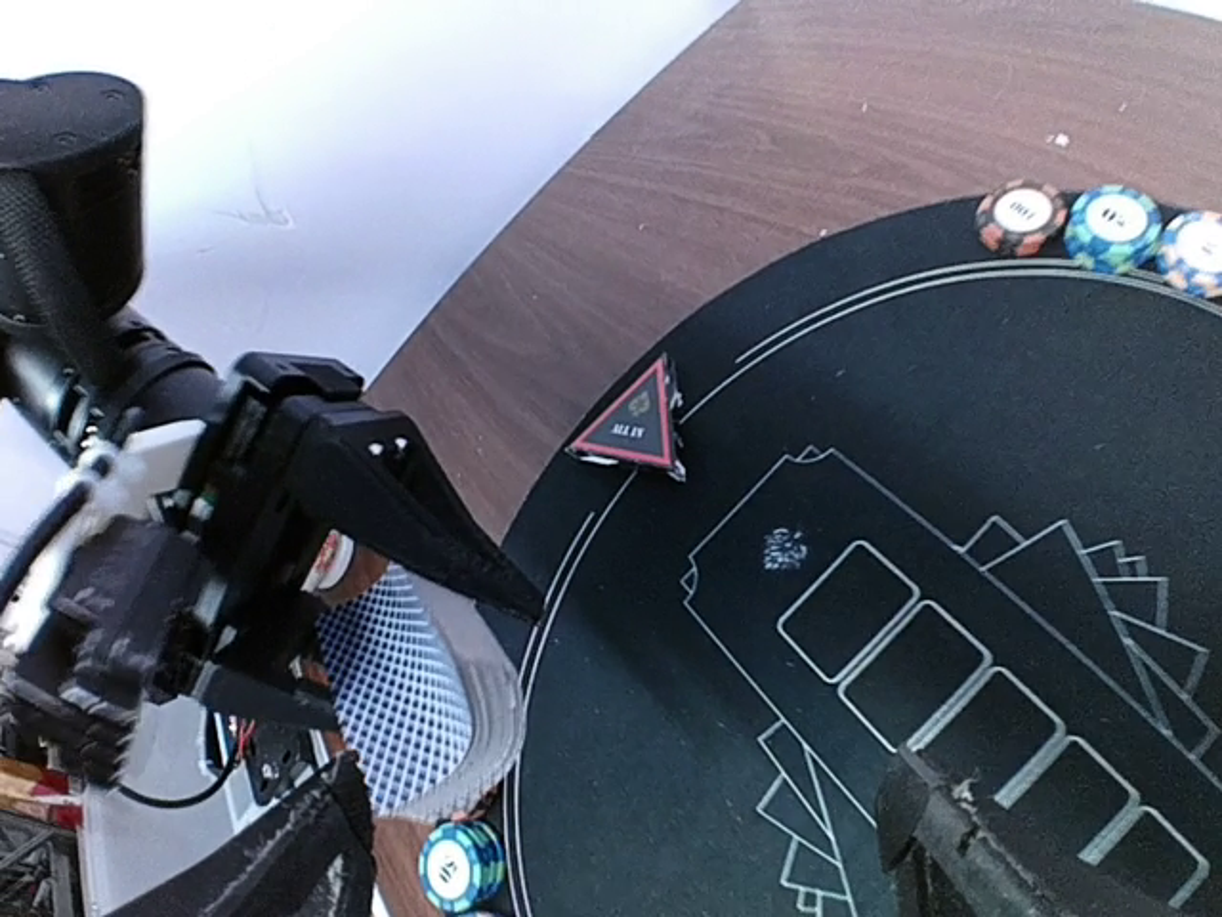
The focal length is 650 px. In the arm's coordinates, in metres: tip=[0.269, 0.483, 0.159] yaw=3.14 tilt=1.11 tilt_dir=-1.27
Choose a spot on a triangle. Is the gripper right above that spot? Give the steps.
Triangle: at (634, 430)
Going straight down, the gripper lands at: (843, 811)
Error right in the image ≈ -0.066 m
Error up in the image ≈ 0.175 m
Image right, in the arm's axes = (cos(yaw), sin(yaw)) = (cos(3.14), sin(3.14)) = (-1.000, 0.002)
Image up, in the arm's axes = (-sin(yaw), cos(yaw)) = (-0.002, -1.000)
Move = error right × image right + error up × image up = -0.066 × (-1.000, 0.002) + 0.175 × (-0.002, -1.000) = (0.066, -0.175) m
New position = tip + move = (0.269, 0.483) + (0.066, -0.175) = (0.335, 0.308) m
Length of the move = √(0.066² + (-0.175)²) = 0.187 m
Lined up (within 0.02 m)? 0.187 ≥ 0.02, so no
